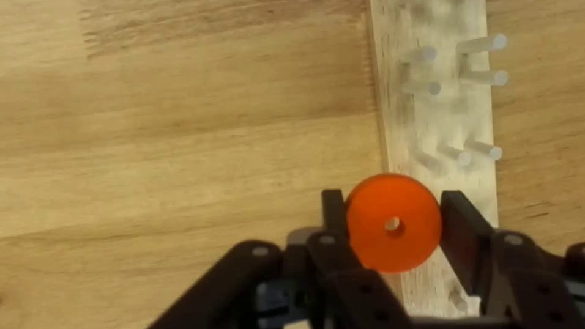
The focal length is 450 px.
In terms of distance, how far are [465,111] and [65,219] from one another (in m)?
0.207

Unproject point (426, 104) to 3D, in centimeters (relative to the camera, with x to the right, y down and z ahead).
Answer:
(6.6, -3.0, 21.9)

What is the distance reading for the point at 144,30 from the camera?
214mm

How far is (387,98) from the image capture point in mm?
220

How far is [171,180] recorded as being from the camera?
22.8 cm

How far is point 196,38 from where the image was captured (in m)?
0.215

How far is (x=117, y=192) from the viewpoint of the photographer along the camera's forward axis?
0.228 m

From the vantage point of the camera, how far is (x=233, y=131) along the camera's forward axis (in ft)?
0.737

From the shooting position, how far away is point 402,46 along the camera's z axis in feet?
0.708

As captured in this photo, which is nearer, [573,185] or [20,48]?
[20,48]

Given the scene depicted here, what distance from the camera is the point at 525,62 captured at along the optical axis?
0.223 metres

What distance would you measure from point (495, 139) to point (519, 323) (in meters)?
0.163

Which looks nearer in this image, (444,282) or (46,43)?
(46,43)

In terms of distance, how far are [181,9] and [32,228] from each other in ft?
0.433

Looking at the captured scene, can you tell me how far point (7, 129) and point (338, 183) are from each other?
0.162 m

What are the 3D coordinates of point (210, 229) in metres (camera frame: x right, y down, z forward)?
(-0.042, 0.034, 0.234)

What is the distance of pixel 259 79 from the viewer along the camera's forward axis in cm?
22.0

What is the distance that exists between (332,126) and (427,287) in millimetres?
100

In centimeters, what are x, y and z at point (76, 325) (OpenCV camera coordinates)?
(-11.4, 8.5, 24.2)

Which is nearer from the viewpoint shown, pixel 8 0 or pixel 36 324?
pixel 8 0
